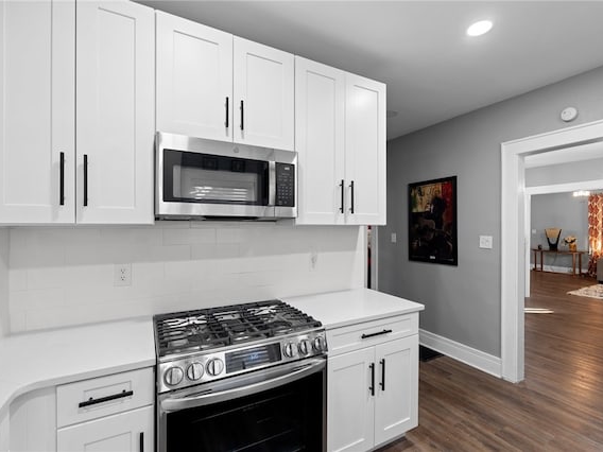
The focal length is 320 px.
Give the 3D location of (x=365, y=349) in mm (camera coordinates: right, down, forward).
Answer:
(383, 733, 1894)

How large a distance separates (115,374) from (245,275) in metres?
1.01

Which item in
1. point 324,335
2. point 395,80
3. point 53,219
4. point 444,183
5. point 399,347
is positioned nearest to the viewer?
point 53,219

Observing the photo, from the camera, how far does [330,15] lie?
185 centimetres

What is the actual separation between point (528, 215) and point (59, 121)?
1070cm

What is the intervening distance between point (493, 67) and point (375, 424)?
264cm

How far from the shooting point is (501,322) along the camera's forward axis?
9.69 feet

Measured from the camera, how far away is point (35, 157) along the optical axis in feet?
4.69

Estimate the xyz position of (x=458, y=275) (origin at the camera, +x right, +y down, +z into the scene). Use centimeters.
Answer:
(170, 54, 342)

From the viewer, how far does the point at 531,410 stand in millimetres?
2408

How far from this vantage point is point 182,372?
53.1 inches

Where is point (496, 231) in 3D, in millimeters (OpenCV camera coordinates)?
(1883, 57, 3027)

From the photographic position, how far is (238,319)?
1824 mm

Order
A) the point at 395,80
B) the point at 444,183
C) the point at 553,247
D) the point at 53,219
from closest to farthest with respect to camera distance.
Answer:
the point at 53,219 → the point at 395,80 → the point at 444,183 → the point at 553,247

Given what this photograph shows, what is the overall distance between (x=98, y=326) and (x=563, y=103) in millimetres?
3631

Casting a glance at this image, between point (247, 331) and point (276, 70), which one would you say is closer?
point (247, 331)

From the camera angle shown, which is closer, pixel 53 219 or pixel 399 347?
pixel 53 219

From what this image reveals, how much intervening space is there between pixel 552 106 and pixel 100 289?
355 cm

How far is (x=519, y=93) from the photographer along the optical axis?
282 centimetres

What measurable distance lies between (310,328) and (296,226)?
0.87m

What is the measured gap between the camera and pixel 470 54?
2210 millimetres

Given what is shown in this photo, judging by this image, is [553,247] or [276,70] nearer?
[276,70]

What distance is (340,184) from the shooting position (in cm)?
217
